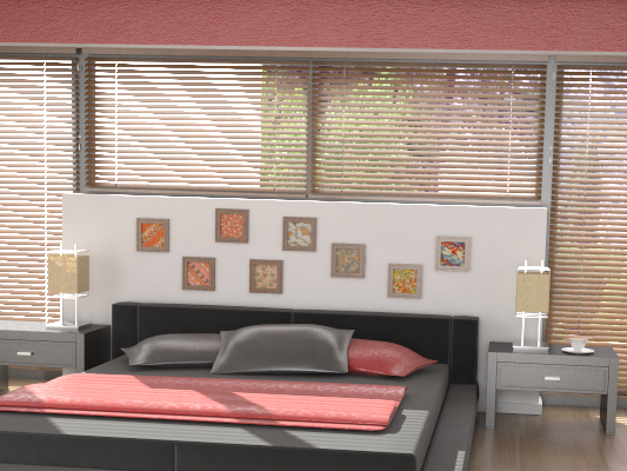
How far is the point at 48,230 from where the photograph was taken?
22.5ft

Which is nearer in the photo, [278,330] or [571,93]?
[278,330]

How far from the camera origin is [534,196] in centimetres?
621

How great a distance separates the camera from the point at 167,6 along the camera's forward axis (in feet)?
21.0

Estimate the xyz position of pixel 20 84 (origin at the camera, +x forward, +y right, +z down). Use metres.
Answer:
(6.84, -1.84, -0.95)

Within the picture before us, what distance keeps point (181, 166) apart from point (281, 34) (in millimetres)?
1061

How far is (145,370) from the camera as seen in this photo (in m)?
5.49

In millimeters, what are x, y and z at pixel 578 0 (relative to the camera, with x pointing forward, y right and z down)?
(5940, 1509, -1338)

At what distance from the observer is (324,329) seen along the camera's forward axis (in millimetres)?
5559

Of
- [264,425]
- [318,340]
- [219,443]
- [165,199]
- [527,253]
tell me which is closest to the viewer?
[219,443]

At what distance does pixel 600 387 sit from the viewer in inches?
216

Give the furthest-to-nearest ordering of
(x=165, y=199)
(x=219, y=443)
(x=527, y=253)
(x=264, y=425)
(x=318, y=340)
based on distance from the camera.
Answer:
(x=165, y=199)
(x=527, y=253)
(x=318, y=340)
(x=264, y=425)
(x=219, y=443)

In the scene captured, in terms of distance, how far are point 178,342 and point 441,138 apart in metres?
2.03

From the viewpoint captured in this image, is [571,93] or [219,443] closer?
[219,443]

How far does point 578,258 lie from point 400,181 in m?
1.17

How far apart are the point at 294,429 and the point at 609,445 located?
1.94m

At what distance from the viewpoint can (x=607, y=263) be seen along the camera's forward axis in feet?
20.1

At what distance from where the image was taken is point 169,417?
14.1 feet

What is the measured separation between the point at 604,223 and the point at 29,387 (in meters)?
3.39

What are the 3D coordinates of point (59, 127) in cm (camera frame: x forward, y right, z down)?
(673, -158, -67)

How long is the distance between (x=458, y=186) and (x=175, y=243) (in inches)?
68.4

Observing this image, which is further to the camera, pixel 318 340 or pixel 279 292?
pixel 279 292

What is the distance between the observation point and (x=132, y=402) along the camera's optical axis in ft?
14.6
